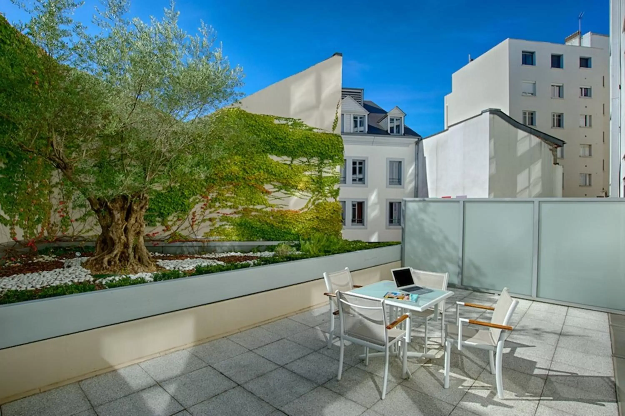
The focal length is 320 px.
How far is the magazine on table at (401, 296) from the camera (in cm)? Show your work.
Edges: (385, 294), (418, 298)
Actual span ≈ 37.6 cm
Span in the image = √((418 − 385)² + (298 − 294)²) = 33 px
Depth = focal length × actual span / span in the image = 320 × 37.6 / 33 = 364.6 cm
